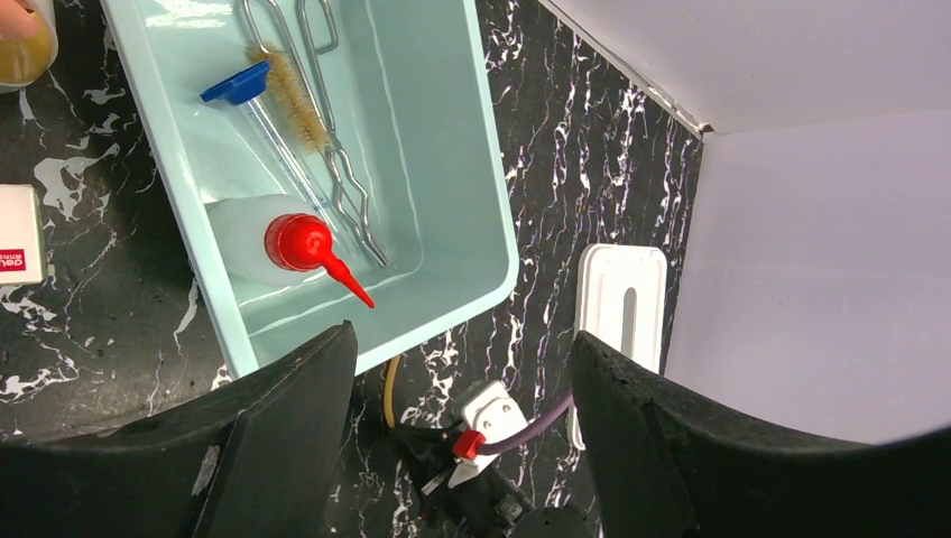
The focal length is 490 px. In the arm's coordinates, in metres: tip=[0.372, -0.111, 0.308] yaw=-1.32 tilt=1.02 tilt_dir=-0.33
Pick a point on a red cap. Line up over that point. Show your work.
Red cap: pixel (298, 240)
Spot straight below the gripper: (252, 282)
Offset right in the image ~ 0.011 m
Offset up in the image ~ 0.025 m
Image right, in the arm's axes = (cos(yaw), sin(yaw)) = (cos(-1.32), sin(-1.32)) = (0.248, -0.969)
Image up, in the arm's axes = (-sin(yaw), cos(yaw)) = (0.969, 0.248)
Move = offset right * image right + offset up * image up = 0.011 * (0.248, -0.969) + 0.025 * (0.969, 0.248) = (0.027, -0.004) m
Target = tip + move = (0.372, -0.111) + (0.027, -0.004) = (0.399, -0.115) m
Distance to move = sqrt(0.027**2 + (-0.004)**2) = 0.027 m
Lined up already (within 0.02 m)? 0.027 >= 0.02, so no
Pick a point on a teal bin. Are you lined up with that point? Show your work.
Teal bin: pixel (404, 67)
Spot straight below the gripper: (252, 282)
Offset right in the image ~ 0.130 m
Offset up in the image ~ 0.160 m
Image right, in the arm's axes = (cos(yaw), sin(yaw)) = (cos(-1.32), sin(-1.32)) = (0.248, -0.969)
Image up, in the arm's axes = (-sin(yaw), cos(yaw)) = (0.969, 0.248)
Move = offset right * image right + offset up * image up = 0.130 * (0.248, -0.969) + 0.160 * (0.969, 0.248) = (0.187, -0.086) m
Target = tip + move = (0.372, -0.111) + (0.187, -0.086) = (0.559, -0.197) m
Distance to move = sqrt(0.187**2 + (-0.086)**2) = 0.206 m
Lined up (within 0.02 m)? 0.206 >= 0.02, so no
